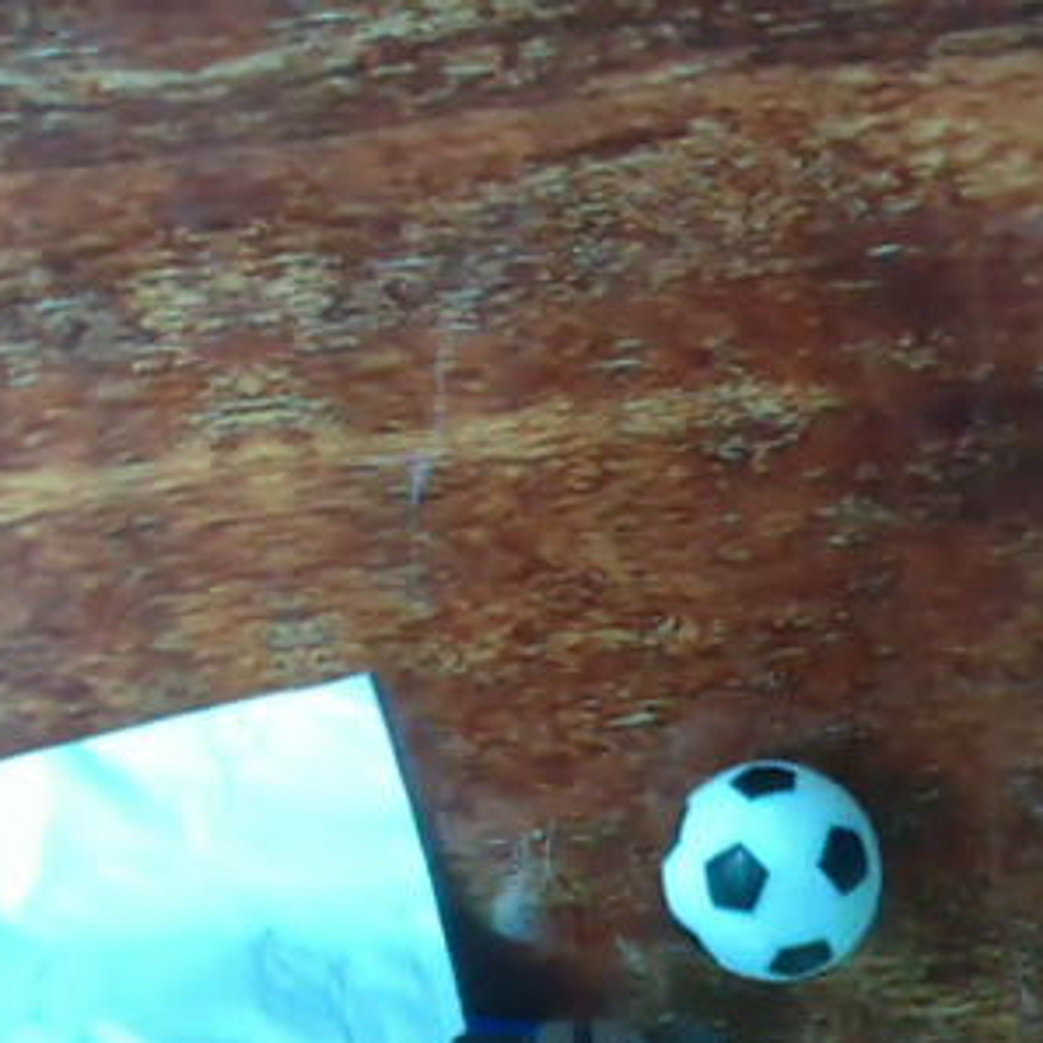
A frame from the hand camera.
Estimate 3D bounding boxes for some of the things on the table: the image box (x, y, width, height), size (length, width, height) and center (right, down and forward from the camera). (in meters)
1. black and white ball: [662, 763, 220, 221]; [0.031, 0.031, 0.034]; [0.041, 0.053, 0.257] m

